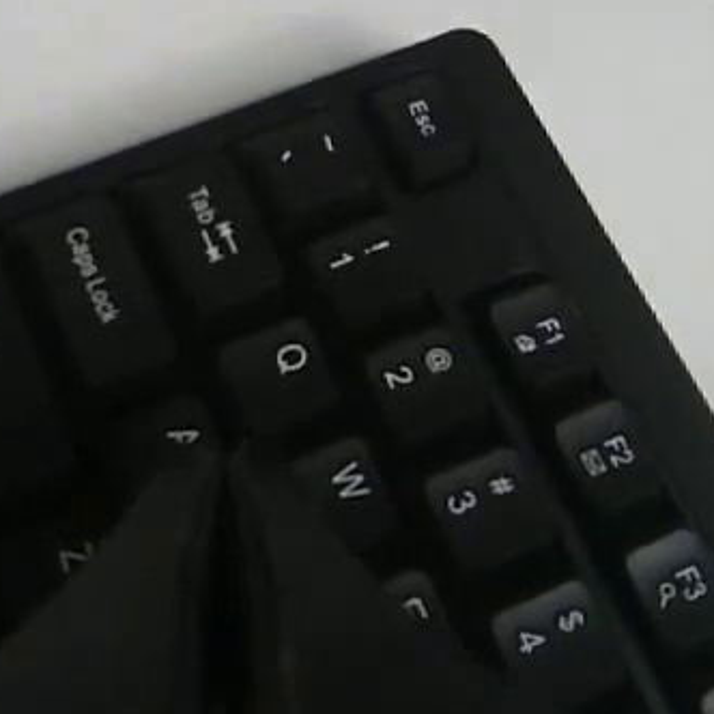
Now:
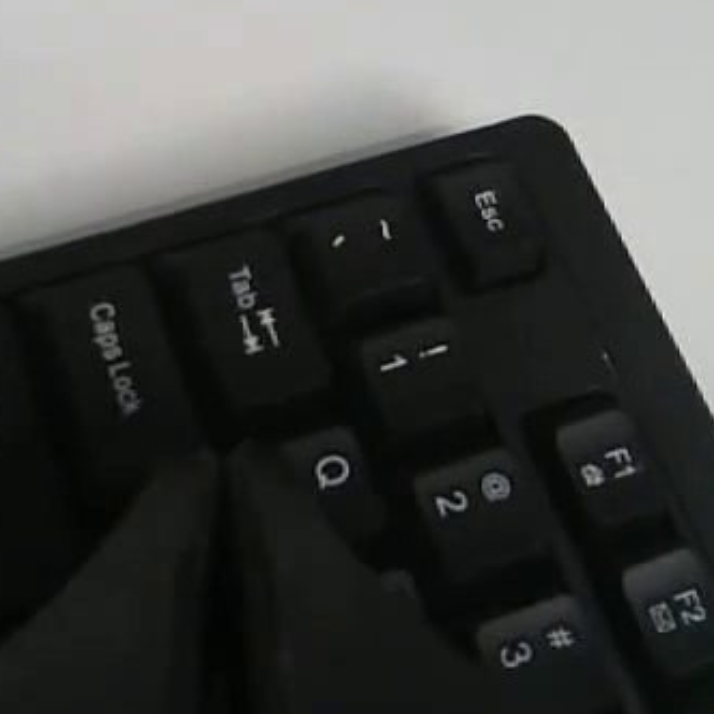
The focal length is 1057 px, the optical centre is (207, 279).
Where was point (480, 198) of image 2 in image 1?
[413, 108]
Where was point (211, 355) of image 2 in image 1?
[177, 267]
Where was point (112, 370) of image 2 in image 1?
[90, 286]
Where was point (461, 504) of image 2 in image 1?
[407, 377]
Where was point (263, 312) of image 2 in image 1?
[222, 226]
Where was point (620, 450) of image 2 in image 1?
[550, 320]
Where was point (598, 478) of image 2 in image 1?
[531, 345]
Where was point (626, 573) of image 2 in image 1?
[558, 425]
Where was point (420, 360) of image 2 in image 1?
[365, 256]
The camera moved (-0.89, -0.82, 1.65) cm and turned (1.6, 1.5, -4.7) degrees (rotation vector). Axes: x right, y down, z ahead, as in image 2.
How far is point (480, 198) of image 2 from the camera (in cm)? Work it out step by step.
Same point in image 1: (413, 108)
Lens distortion: small
Without the rotation = (413, 108) rotated by (-1.6, -1.5, 4.7) degrees = (396, 155)
Disparity in x = 396 − 480 = -84 px
Pixels from centre = 396 − 207 = 189 px
Depth = (focal length × move right − pixels from centre × move ahead) / disparity = (1057 × (-0.89) − 189 × 1.65) / (-84) = (-940.73 − 311.85) / (-84) = -1252.58 / (-84) = 14.9 cm
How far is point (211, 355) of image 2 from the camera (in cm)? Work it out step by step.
Same point in image 1: (177, 267)
Lens distortion: small
Without the rotation = (177, 267) rotated by (-1.6, -1.5, 4.7) degrees = (149, 293)
Disparity in x = 149 − 211 = -62 px
Pixels from centre = 149 − 207 = -58 px
Depth = (focal length × move right − pixels from centre × move ahead) / disparity = (1057 × (-0.89) − (-58) × 1.65) / (-62) = (-940.73 − (-95.7)) / (-62) = -845.03 / (-62) = 13.6 cm
